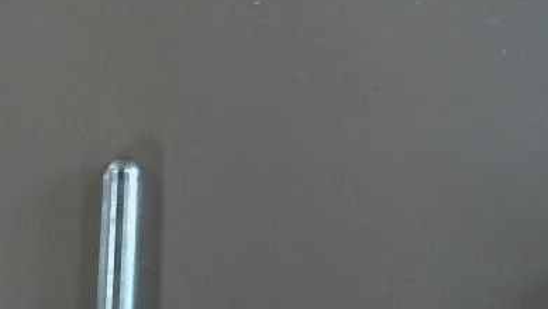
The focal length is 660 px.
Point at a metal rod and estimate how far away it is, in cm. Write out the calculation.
Pixel: (121, 182)
Edges: (97, 290), (138, 291)
Size in pixels = sqrt((138 - 97)^2 + (291 - 290)^2) = 41 px
Actual size: about 2.4 cm
Distance from the camera = focal length * actual size / size in pixels = 660 * 2.4 / 41 = 38.6 cm
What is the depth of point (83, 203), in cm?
39.4
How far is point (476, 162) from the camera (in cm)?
39.7
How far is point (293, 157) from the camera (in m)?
0.396
